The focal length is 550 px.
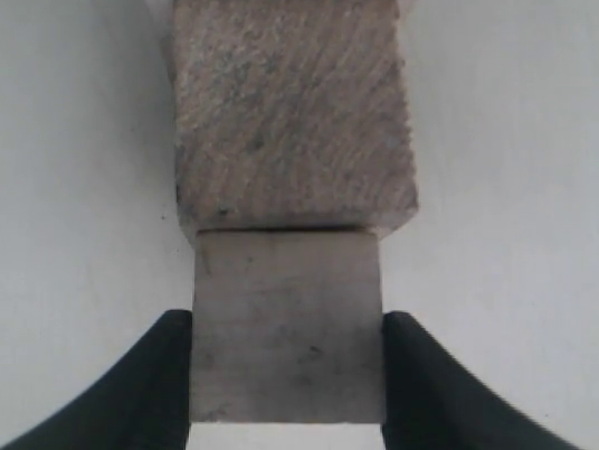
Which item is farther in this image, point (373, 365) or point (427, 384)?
point (373, 365)

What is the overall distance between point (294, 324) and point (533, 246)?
0.276 feet

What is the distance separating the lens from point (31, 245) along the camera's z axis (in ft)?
0.48

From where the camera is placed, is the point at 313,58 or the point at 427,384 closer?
the point at 427,384

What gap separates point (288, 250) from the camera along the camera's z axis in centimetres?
11.4

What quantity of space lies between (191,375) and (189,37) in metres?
0.07

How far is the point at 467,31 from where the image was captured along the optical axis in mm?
171

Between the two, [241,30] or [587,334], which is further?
[587,334]

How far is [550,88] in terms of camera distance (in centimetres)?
17.0

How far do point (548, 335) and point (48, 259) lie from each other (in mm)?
137

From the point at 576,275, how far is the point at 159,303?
0.12 metres

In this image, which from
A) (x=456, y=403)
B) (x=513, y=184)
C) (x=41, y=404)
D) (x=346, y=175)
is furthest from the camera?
(x=513, y=184)

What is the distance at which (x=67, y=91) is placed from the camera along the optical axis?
6.16 inches

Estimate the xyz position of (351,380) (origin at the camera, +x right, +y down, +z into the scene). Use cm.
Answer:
(1.0, 3.0, 11.1)

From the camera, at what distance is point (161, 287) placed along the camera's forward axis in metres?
0.15

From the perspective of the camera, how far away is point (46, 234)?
148 mm

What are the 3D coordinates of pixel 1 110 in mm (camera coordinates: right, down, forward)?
(-84, -32, 154)

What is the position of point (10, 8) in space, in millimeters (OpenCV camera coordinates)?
(-86, -64, 160)

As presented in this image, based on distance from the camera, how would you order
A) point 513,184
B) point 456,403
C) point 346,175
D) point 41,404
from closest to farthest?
point 456,403 → point 346,175 → point 41,404 → point 513,184

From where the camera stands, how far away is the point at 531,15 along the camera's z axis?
174 millimetres

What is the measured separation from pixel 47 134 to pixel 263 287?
3.34 inches

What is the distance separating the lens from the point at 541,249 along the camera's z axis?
160 millimetres

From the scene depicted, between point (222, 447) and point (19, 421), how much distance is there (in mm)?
51
